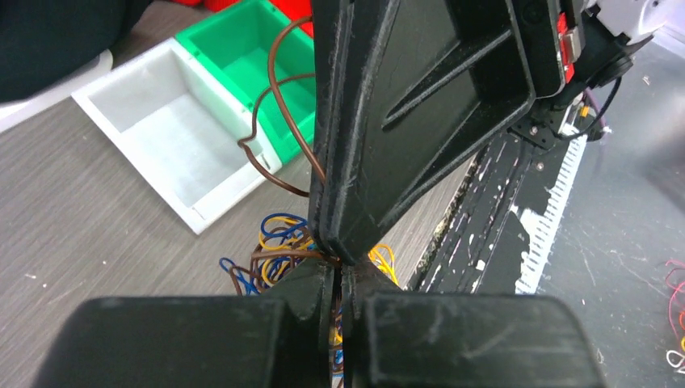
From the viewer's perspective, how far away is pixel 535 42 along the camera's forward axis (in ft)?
0.331

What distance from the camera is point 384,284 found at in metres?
0.087

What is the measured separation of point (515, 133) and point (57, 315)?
1.948ft

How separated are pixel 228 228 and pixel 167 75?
191mm

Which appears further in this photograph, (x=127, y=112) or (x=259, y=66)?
(x=259, y=66)

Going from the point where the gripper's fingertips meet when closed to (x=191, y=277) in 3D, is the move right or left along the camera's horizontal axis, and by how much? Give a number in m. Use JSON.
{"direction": "left", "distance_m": 0.158}

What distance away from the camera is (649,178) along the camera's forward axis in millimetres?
511

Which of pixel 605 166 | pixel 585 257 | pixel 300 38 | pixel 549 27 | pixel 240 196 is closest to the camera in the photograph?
pixel 549 27

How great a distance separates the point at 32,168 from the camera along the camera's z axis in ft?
1.269

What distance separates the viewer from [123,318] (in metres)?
0.033

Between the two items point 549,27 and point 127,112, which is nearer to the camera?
point 549,27

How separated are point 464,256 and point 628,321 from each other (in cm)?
21.7

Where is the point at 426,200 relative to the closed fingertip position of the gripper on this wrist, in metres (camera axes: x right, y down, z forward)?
(0.111, -0.012, 0.298)

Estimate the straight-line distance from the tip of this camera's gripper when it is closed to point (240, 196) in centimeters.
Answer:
25.3

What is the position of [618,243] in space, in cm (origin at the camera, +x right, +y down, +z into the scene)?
(37.0, 6.4, 46.3)

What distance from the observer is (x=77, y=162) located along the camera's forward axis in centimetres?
39.7

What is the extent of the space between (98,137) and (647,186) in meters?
0.745

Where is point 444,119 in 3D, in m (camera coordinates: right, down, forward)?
(0.031, -0.023, 0.104)

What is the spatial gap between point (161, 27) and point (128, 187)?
0.788 ft

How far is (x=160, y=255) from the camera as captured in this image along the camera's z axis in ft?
1.230

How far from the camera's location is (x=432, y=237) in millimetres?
431

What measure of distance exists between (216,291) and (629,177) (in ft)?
1.923

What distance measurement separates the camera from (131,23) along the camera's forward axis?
40.1 cm

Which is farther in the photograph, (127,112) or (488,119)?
(127,112)

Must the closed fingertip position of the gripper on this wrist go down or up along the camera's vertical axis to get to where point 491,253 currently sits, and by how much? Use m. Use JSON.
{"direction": "down", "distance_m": 0.053}

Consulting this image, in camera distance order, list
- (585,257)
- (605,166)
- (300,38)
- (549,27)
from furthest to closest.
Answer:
(605,166) → (585,257) → (300,38) → (549,27)

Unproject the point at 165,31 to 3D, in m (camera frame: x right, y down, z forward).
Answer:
(-0.244, -0.229, 0.480)
